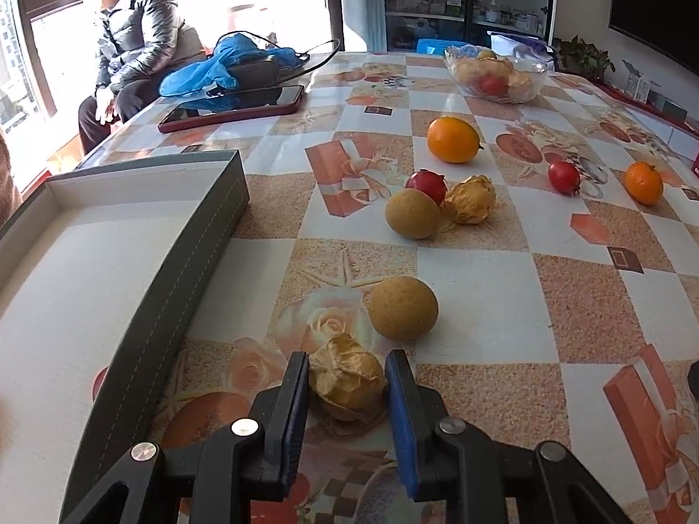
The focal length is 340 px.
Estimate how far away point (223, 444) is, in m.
0.068
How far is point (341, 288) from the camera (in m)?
0.155
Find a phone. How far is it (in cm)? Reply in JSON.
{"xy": [215, 109], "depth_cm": 31.4}
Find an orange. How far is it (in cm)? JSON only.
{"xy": [454, 142], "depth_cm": 20.7}
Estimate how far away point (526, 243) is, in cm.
16.9
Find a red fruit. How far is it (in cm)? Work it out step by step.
Pixel: (426, 181)
Endpoints: (412, 174), (446, 193)
Size in the image = √((446 - 412)² + (193 - 174)²) = 39 px
Physical size ≈ 2.2 cm
Distance = focal length × physical size / size in the image = 340 × 2.2 / 39 = 19.2 cm
